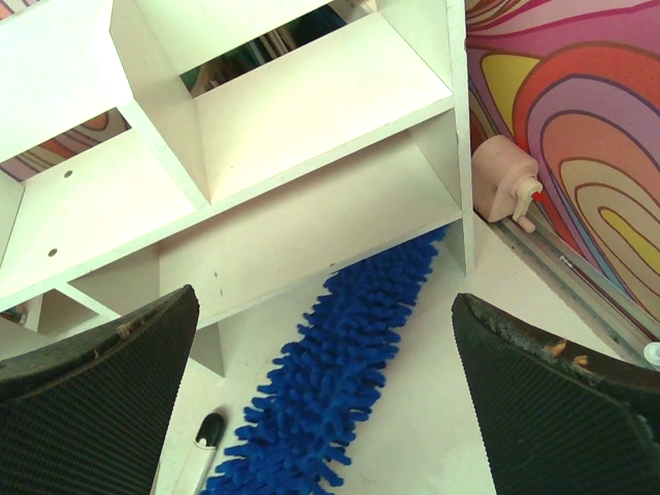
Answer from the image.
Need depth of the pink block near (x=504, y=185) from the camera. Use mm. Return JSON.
{"value_mm": 456}

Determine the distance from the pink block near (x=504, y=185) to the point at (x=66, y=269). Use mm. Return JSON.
{"value_mm": 430}

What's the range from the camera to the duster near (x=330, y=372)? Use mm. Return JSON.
{"value_mm": 340}

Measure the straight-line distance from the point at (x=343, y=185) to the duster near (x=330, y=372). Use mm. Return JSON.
{"value_mm": 196}

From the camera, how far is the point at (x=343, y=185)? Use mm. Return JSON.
{"value_mm": 433}

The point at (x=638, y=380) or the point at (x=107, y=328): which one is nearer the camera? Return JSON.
{"value": "point at (x=638, y=380)"}

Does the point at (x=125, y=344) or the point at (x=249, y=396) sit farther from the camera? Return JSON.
{"value": "point at (x=249, y=396)"}

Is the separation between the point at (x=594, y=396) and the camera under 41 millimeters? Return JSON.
{"value": false}

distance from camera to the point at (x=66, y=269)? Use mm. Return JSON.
{"value_mm": 297}

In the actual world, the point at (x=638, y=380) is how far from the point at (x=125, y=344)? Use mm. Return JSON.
{"value_mm": 106}

